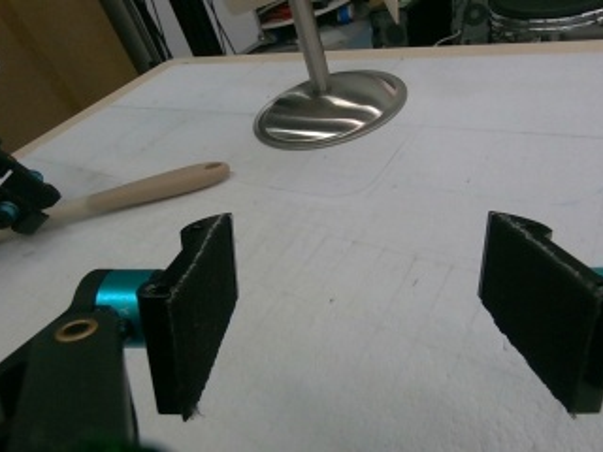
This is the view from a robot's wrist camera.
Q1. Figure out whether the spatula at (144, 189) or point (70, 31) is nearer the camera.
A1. The spatula at (144, 189) is closest.

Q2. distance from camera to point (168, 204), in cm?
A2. About 33.6cm from the camera.

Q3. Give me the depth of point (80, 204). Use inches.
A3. Roughly 14.2in from the viewpoint.

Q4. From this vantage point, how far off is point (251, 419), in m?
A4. Its depth is about 0.181m.

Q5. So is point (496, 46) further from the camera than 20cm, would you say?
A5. yes

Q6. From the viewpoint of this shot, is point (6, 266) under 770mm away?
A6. yes

